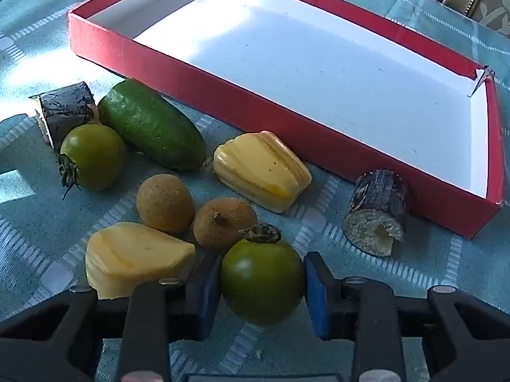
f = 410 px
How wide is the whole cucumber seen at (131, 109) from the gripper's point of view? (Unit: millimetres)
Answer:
Approximately 30mm.
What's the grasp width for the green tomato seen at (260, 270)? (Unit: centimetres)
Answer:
That'd be about 2.9cm.
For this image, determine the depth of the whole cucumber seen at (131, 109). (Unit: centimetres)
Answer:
About 21.0cm.
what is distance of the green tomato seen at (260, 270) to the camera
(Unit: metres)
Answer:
Depth: 0.127m.
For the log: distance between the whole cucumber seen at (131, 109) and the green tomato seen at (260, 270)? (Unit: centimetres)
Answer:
That's roughly 12.6cm.
